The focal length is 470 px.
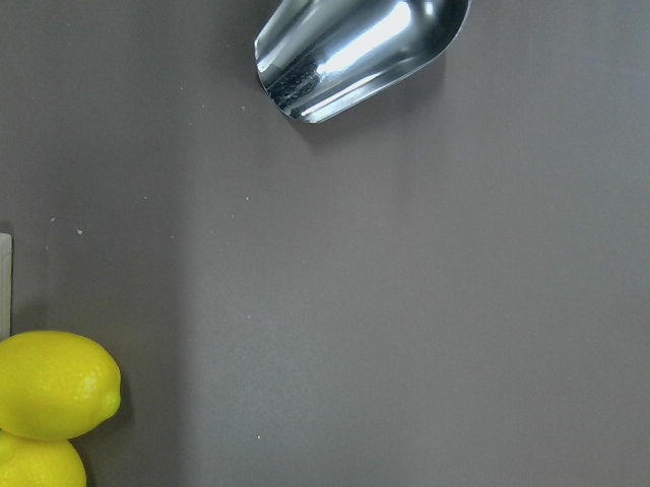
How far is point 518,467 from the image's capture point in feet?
1.23

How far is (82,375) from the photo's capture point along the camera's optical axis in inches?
11.43

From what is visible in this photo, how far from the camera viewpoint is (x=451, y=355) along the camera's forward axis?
1.187ft

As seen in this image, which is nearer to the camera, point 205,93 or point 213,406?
point 205,93

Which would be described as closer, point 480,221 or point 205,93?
point 205,93

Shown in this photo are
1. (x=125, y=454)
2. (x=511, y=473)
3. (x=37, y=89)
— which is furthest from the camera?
(x=511, y=473)

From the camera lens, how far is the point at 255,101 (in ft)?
1.08

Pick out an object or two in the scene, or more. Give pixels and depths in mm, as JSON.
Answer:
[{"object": "polished steel scoop", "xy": [355, 51], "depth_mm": 308}]

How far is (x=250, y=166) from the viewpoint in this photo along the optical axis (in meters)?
0.33

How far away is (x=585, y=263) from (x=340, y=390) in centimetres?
21.3

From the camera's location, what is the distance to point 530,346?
0.37 metres

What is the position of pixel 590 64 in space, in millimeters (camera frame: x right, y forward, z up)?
(196, 347, 132)

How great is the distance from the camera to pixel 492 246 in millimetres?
355

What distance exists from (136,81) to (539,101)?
28.9 centimetres

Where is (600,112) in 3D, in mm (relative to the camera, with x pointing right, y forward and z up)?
(206, 351, 98)

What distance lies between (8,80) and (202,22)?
13.6cm

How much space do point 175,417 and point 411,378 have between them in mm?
180

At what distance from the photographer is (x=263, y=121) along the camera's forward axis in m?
0.33
